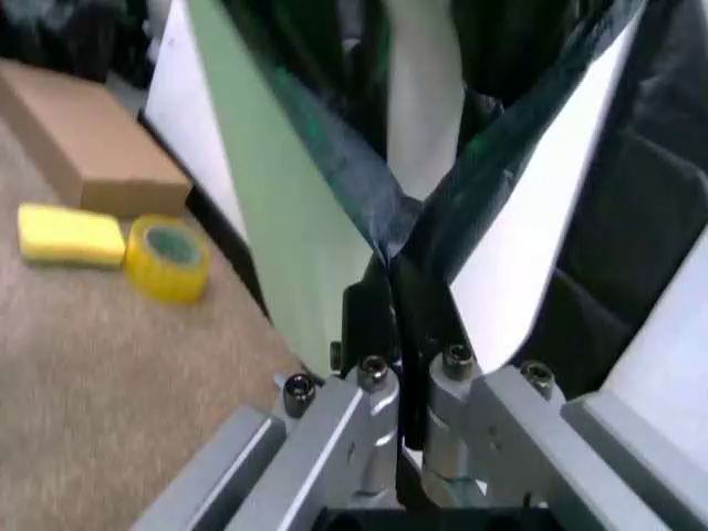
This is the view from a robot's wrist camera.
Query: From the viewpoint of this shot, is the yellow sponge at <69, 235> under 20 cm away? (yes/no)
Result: No.
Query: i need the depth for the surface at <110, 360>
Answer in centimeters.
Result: It's 40.7 cm away.
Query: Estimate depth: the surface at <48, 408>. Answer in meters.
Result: Maybe 0.341 m.
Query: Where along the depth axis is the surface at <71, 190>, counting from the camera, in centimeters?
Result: Approximately 52.7 cm.
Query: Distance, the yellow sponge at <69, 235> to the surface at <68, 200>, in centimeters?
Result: About 9.4 cm, straight-line.
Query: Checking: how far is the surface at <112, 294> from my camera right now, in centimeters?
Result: 46.9 cm from the camera.
